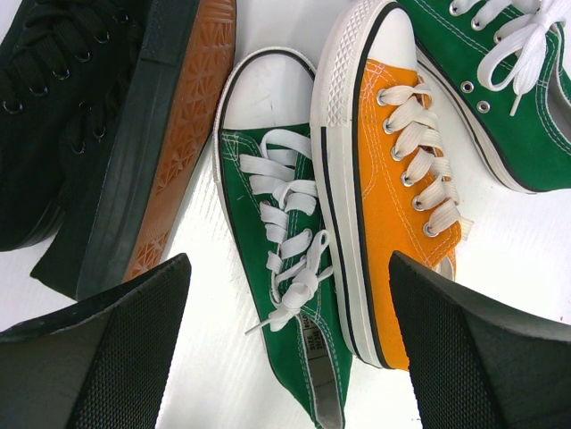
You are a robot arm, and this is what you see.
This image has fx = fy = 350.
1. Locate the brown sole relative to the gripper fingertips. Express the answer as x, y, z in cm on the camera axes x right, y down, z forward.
(-4.5, -10.9, 5.3)
